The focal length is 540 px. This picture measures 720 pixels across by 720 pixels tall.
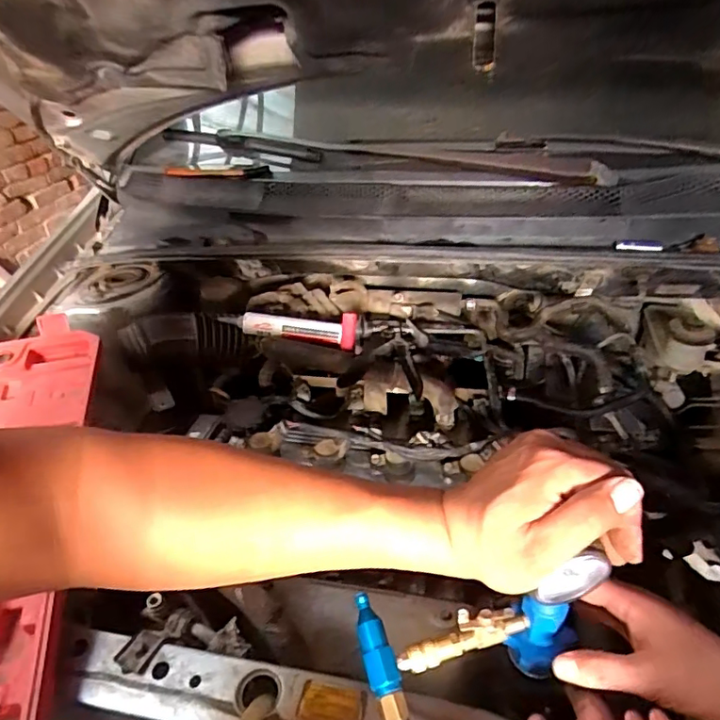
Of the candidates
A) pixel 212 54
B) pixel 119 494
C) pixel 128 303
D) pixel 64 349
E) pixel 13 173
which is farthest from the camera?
pixel 13 173

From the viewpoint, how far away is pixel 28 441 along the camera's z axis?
302 millimetres

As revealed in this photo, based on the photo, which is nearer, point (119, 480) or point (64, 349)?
point (119, 480)

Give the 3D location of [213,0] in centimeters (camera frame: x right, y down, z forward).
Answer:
(-14.5, -35.7, 53.8)

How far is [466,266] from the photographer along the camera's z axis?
736mm

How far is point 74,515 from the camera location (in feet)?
0.989

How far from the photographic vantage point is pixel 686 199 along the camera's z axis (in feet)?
2.177

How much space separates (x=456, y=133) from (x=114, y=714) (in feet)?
2.692

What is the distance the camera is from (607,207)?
2.208 ft

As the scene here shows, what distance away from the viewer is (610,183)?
2.264 feet

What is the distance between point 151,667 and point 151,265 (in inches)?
24.34

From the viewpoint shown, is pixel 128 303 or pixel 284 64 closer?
pixel 284 64

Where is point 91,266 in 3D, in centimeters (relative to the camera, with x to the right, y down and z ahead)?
(-42.7, -14.9, 86.4)

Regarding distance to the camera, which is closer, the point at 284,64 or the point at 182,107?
the point at 284,64

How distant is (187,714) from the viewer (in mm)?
431

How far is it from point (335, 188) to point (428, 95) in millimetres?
190

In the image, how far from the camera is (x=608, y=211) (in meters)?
0.672

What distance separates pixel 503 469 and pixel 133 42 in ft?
1.957

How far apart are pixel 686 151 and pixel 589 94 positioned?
0.526ft

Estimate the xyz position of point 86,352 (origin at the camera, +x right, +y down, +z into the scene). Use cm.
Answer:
(-35.0, -0.9, 69.2)

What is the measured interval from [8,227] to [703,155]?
7.641ft

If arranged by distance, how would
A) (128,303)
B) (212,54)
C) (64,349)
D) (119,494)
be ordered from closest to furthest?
(119,494), (212,54), (64,349), (128,303)

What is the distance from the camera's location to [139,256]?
0.830m
